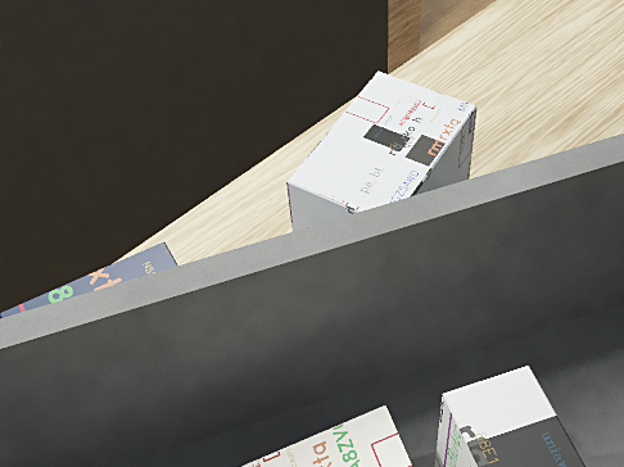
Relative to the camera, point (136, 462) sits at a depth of forty-three centimetres.
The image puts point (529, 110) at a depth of fifty-seven centimetres.
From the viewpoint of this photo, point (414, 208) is thirty-seven centimetres away.
